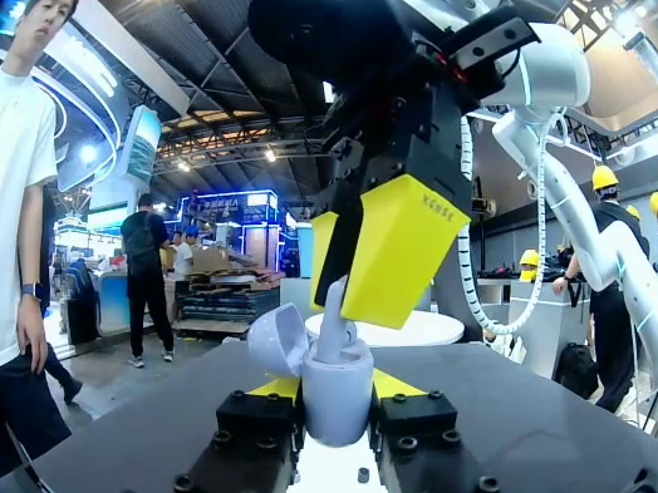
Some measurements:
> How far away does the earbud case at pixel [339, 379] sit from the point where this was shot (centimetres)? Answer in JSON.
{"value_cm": 7.5}
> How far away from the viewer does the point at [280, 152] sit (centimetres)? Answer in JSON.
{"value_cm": 603.7}
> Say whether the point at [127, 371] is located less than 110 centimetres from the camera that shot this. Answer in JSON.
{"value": false}
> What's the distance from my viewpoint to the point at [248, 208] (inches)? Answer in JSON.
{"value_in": 226.1}
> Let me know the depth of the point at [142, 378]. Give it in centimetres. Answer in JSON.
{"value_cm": 150.9}
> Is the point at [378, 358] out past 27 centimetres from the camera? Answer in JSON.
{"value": true}
